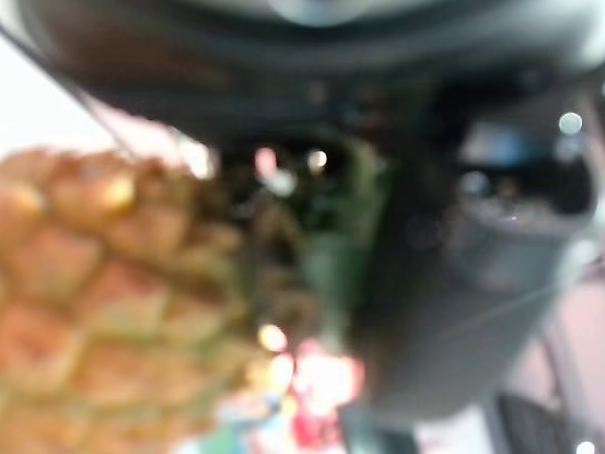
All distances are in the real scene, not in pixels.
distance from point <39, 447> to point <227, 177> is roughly 6.5 centimeters
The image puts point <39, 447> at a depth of 6.2 centimeters.
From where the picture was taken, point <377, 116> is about 5.6 centimeters away.
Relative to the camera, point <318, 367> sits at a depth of 8.1 centimeters.
